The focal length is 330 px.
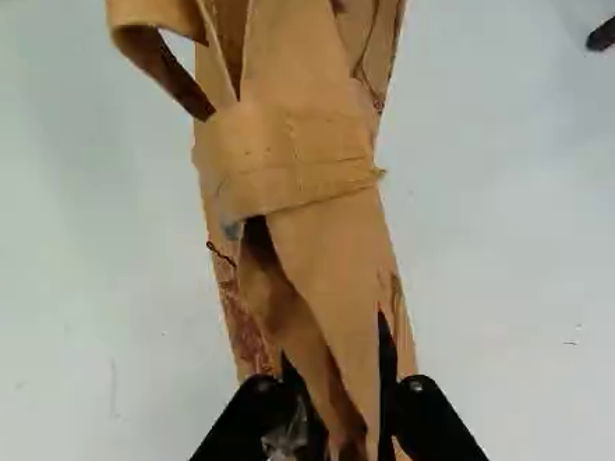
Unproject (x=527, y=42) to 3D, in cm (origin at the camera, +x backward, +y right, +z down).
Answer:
(-64.2, 44.2, -37.9)

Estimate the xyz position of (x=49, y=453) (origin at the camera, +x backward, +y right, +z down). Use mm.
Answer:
(-507, -382, 332)

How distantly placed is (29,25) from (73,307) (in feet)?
1.472

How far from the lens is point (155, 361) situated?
0.532 m

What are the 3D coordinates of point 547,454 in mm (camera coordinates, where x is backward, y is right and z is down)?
(-560, 452, 425)

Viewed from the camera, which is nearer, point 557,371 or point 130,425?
point 130,425

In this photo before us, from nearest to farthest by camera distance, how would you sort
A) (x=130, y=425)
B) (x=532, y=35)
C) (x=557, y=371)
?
1. (x=130, y=425)
2. (x=557, y=371)
3. (x=532, y=35)

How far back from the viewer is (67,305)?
0.532m

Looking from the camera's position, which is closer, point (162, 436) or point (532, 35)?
point (162, 436)

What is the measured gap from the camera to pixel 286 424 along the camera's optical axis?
11.4 centimetres

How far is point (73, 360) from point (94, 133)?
0.350 m

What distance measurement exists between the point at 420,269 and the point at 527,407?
1.102 feet

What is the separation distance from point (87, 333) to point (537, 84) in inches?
36.07

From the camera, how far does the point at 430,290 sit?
0.576m

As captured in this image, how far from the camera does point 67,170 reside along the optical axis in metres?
0.553

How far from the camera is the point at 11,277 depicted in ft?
1.743

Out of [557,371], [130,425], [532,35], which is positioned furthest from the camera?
[532,35]

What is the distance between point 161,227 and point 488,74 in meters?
0.658

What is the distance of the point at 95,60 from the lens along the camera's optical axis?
575mm

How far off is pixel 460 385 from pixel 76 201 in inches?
27.81

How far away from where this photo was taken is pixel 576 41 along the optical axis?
652mm

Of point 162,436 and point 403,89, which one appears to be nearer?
point 162,436

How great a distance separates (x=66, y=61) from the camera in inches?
22.48
